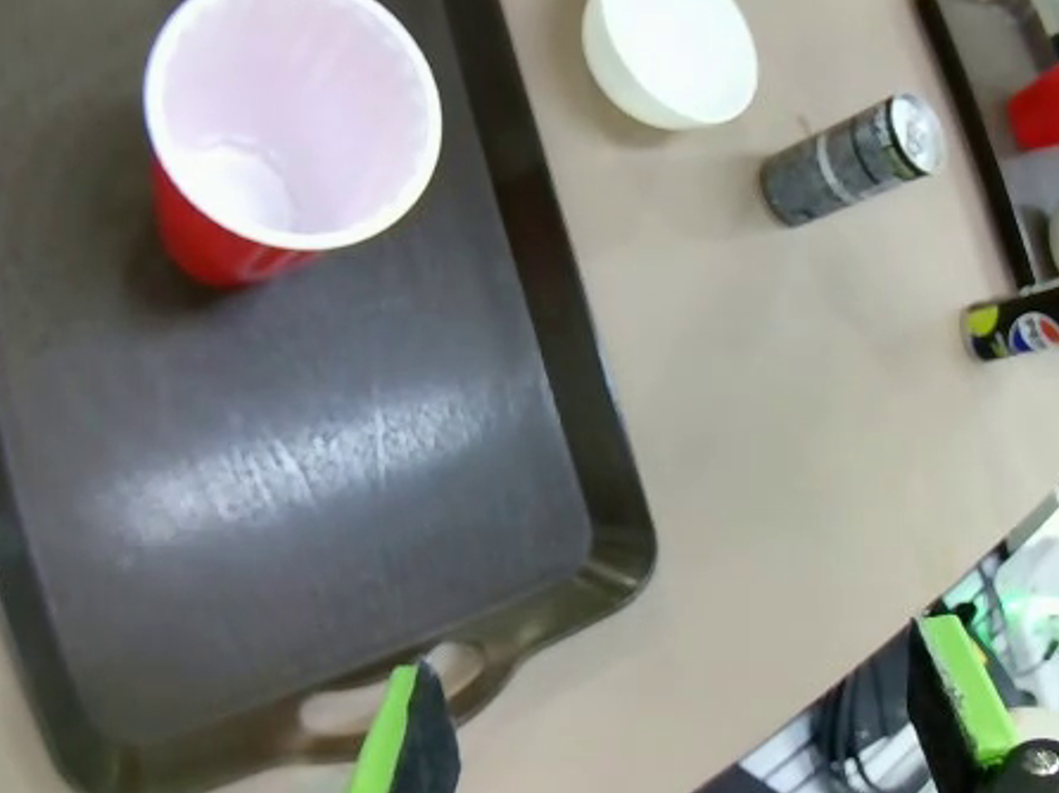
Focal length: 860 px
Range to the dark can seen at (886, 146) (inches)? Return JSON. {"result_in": 19.4}
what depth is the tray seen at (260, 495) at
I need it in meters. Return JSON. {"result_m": 0.335}
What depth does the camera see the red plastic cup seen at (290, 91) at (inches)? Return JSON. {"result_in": 12.0}
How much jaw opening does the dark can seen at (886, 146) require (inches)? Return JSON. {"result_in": 1.9}
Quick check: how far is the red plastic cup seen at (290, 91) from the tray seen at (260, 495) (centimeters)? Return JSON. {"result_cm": 16.5}
